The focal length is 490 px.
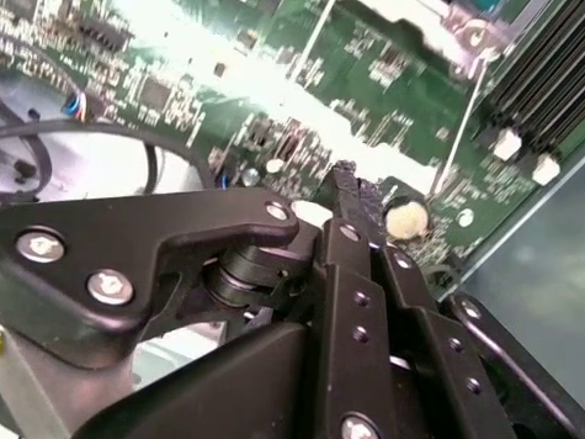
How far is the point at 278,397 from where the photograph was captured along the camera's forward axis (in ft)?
0.233

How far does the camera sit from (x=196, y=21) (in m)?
0.191

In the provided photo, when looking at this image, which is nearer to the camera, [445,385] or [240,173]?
[445,385]

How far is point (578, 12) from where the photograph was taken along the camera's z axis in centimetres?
17.5

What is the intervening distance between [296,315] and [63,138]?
0.182m

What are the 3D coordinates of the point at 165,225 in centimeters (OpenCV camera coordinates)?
(-2.3, 0.1, 9.1)

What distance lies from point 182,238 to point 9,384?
0.116ft

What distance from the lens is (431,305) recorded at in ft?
0.369

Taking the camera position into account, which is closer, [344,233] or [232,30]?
[344,233]

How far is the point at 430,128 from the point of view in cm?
20.5

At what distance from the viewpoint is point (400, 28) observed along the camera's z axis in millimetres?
185

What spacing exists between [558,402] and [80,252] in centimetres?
9.4

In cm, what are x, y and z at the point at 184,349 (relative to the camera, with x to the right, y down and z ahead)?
(-3.8, 4.6, 17.0)

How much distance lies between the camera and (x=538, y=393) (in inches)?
3.80

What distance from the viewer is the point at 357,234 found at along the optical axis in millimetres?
127

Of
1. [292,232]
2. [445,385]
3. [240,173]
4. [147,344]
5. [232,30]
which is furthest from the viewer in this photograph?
[240,173]

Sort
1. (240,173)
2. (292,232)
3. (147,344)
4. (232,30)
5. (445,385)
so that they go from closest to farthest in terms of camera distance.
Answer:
(445,385) < (292,232) < (147,344) < (232,30) < (240,173)

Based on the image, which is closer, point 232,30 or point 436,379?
point 436,379

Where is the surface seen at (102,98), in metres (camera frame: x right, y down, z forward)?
(-0.080, -0.051, 0.211)

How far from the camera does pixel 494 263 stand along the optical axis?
22.0cm

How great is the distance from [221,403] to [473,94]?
0.559ft

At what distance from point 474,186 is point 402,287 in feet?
0.402

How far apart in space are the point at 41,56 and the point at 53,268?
0.549 ft
